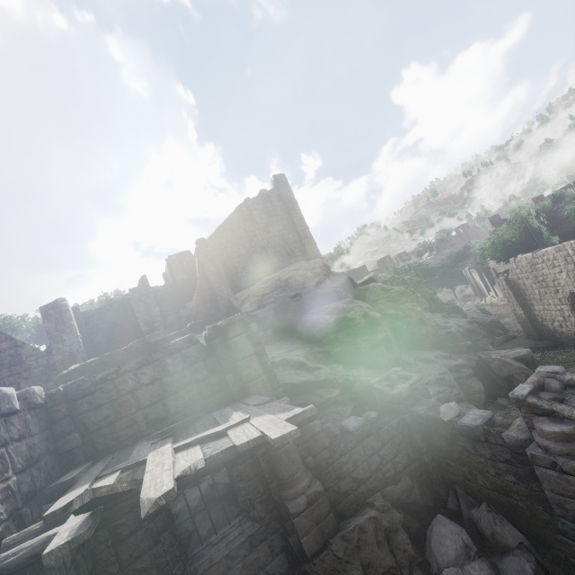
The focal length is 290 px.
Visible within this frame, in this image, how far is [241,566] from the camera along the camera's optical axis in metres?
6.88

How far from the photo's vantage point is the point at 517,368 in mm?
14930

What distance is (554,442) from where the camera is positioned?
5195 millimetres

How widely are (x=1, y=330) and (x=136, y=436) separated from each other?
73.8 meters

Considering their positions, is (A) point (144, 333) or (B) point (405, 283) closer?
(A) point (144, 333)

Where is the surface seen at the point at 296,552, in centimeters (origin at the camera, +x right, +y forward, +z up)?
(21, 722, -667)

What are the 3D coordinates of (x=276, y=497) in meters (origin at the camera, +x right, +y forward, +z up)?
(-0.29, 7.37, -5.38)

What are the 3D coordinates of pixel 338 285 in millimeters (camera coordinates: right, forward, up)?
(3175, 17984, 141)

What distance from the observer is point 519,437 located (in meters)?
6.36

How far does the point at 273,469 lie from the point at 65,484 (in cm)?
457

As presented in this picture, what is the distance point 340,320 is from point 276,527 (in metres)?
9.21

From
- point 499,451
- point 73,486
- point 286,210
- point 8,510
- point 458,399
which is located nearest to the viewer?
point 8,510

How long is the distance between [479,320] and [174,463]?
32525 mm

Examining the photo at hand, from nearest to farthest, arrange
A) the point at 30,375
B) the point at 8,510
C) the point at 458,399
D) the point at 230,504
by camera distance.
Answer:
the point at 8,510 < the point at 230,504 < the point at 458,399 < the point at 30,375

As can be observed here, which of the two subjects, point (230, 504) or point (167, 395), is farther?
point (230, 504)

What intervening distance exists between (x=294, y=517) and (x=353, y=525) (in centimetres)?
143

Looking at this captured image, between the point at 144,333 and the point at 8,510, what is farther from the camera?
the point at 144,333

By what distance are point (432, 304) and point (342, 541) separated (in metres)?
24.4

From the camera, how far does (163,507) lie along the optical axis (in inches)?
269

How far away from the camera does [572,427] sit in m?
5.05

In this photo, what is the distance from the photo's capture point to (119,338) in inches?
895

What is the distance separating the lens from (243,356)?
7742mm

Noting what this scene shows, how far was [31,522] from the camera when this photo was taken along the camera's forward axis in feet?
14.7
